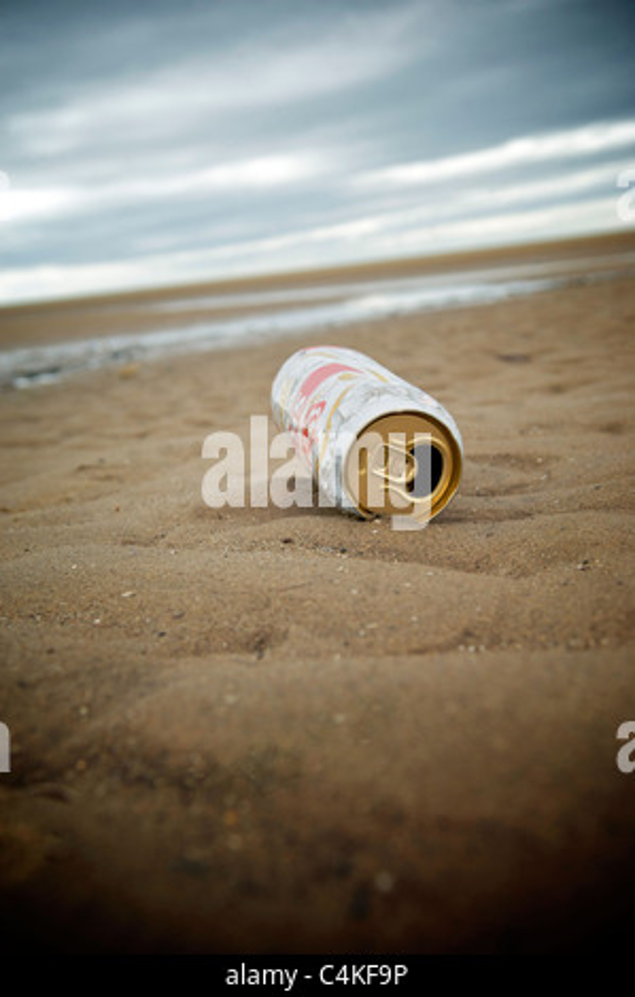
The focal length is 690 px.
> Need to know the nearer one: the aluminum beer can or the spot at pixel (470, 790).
spot at pixel (470, 790)
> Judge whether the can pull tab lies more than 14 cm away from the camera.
yes
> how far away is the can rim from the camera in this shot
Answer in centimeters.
30.9
